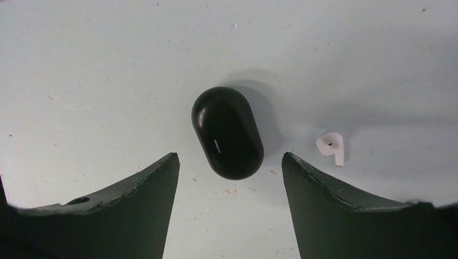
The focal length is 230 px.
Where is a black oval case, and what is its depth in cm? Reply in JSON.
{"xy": [223, 118], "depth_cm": 14.3}
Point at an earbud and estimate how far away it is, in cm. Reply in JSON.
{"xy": [329, 142], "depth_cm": 16.4}
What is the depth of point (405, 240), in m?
0.05
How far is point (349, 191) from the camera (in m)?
0.08
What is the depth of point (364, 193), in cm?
8.2
